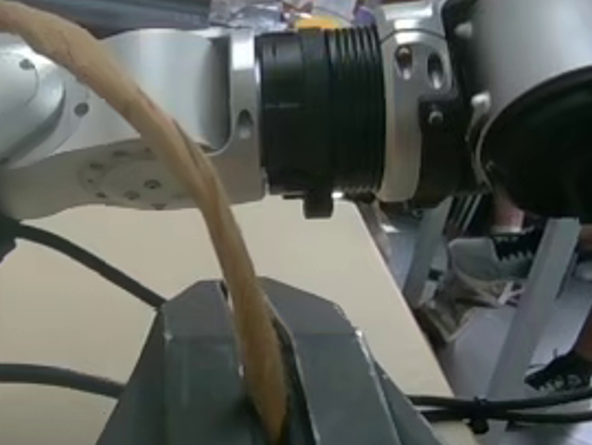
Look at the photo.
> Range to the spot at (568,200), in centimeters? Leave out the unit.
28.6
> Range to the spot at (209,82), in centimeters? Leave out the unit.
28.6
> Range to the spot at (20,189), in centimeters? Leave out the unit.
27.7
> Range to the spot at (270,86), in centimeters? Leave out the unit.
28.5
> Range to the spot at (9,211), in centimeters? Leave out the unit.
28.8
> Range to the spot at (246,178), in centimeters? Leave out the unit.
29.6
